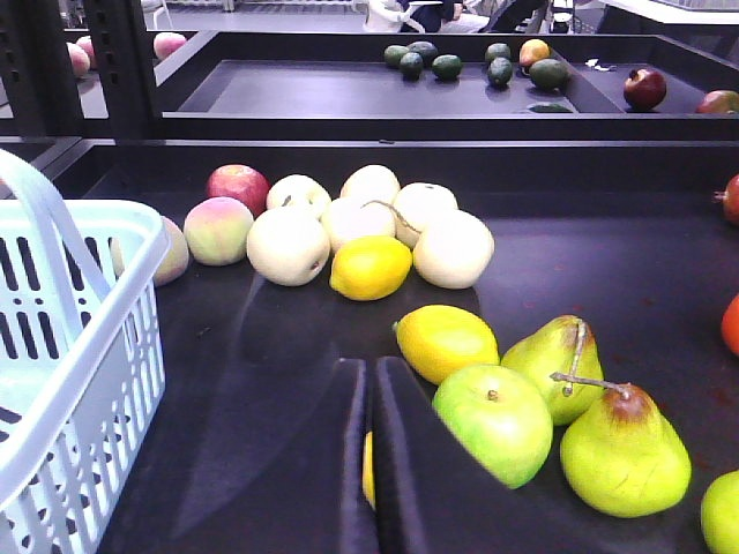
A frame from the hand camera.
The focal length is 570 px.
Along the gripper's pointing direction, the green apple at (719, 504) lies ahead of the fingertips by 16.1 cm.
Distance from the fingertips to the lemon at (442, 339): 33.8 cm.
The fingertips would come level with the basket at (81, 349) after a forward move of 14.6 cm.
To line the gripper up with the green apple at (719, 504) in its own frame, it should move 21.0 cm to the right and 18.5 cm down.
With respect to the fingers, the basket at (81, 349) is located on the left.
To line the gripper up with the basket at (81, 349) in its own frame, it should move 13.8 cm to the left and 7.0 cm down.
